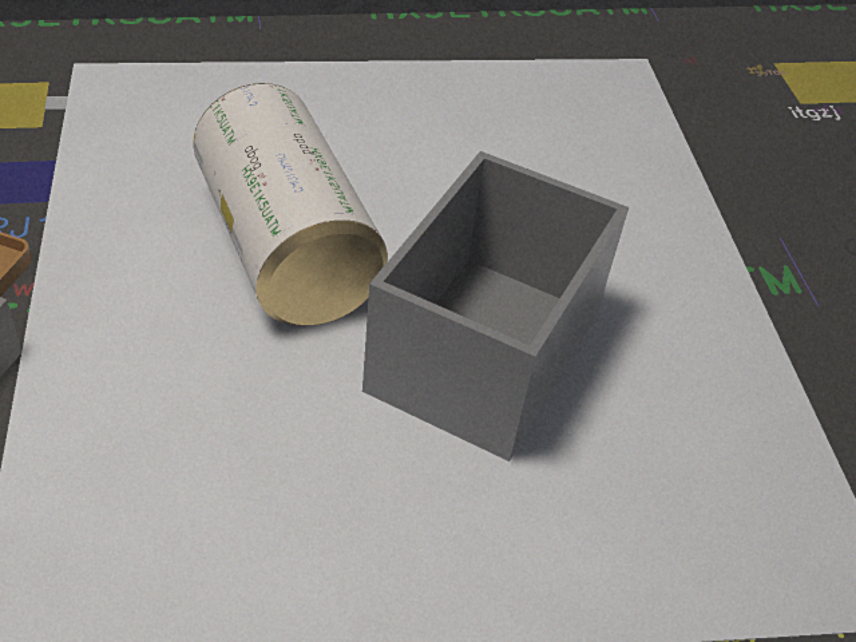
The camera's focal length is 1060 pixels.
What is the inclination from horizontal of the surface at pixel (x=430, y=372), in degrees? 90°
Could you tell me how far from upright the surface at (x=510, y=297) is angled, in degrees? 90°
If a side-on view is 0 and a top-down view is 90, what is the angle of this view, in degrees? 46°
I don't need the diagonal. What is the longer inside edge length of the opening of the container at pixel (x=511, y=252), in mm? 99 mm
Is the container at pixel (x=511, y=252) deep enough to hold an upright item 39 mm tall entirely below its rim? yep
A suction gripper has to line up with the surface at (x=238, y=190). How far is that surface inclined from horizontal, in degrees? 53°
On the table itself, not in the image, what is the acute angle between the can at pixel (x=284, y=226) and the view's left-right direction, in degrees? 66°
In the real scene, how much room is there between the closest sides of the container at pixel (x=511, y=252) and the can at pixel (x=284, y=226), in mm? 18 mm
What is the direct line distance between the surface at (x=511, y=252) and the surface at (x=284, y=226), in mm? 124 mm
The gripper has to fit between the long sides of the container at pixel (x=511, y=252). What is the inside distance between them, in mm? 68 mm
